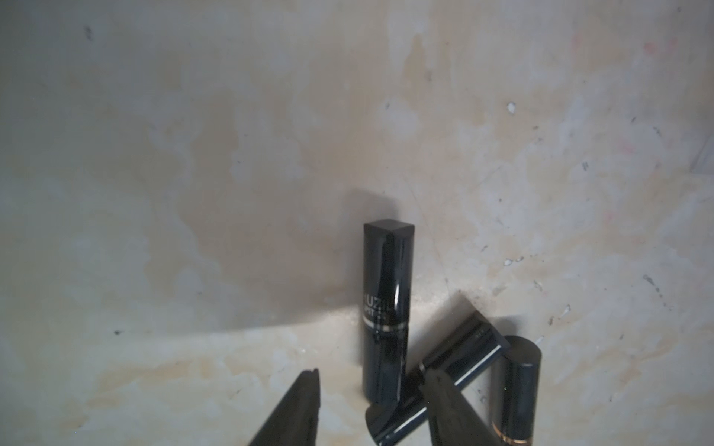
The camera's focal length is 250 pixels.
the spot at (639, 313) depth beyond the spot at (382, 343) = 1.5 inches.
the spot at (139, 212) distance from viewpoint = 3.6 inches.
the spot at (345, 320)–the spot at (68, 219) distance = 4.3 inches.
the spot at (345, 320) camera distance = 4.5 inches.
